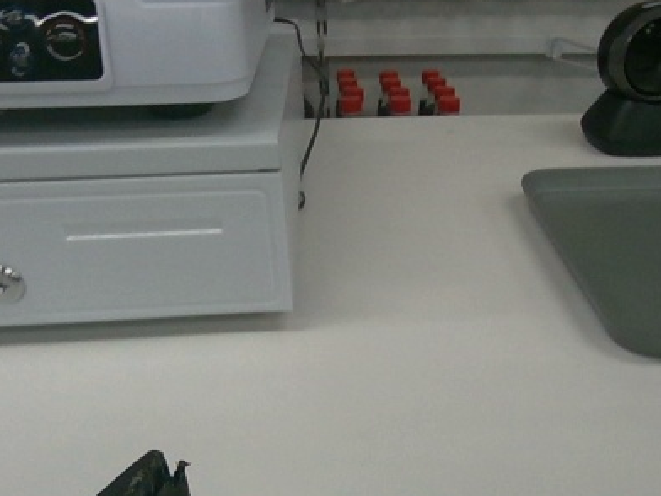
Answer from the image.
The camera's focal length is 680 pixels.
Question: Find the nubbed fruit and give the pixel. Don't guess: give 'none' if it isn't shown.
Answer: none

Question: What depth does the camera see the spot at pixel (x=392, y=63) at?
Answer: approx. 1.222 metres

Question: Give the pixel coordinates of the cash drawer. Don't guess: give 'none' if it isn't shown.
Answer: (x=63, y=248)

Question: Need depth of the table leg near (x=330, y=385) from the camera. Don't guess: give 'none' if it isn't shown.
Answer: none

